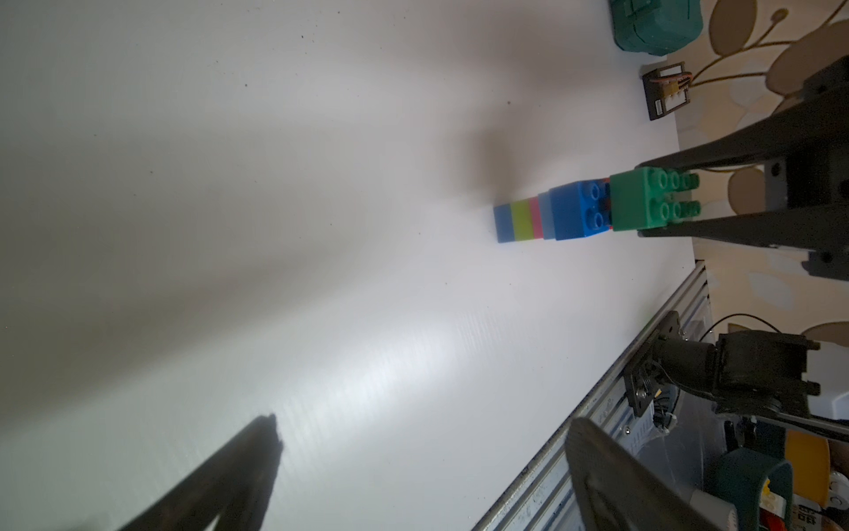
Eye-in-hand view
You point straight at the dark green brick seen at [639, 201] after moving 127 millimetres to the right and 40 millimetres up.
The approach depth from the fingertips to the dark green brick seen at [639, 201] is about 108 millimetres.
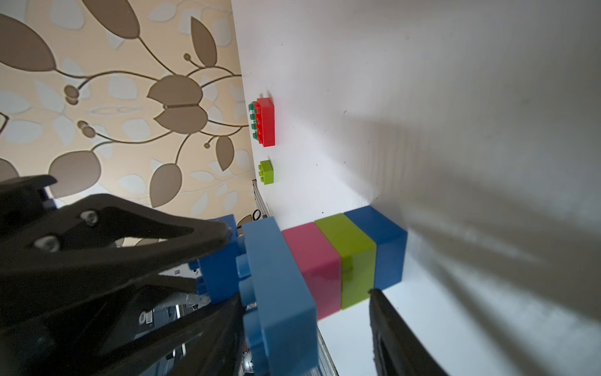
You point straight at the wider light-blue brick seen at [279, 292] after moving 8 millimetres to the left and 25 millimetres up.
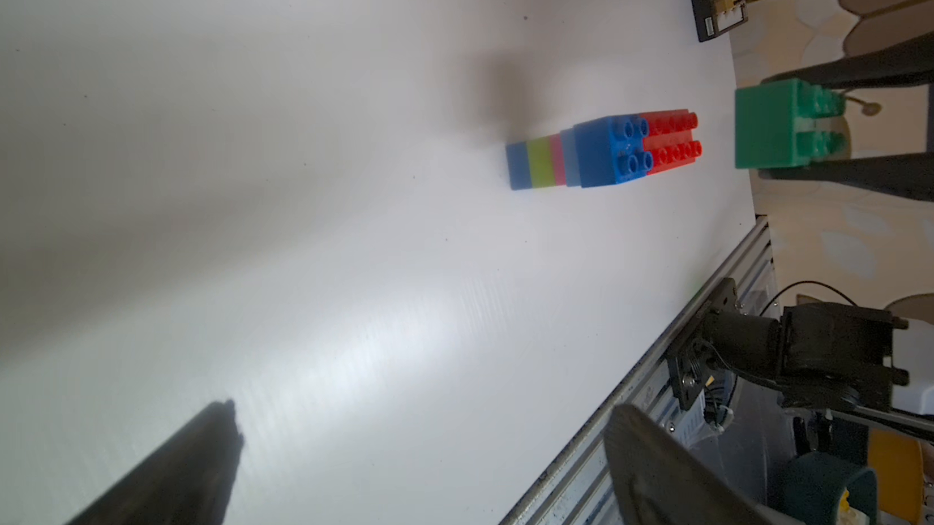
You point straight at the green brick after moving 145 millimetres to the right and 46 millimetres up.
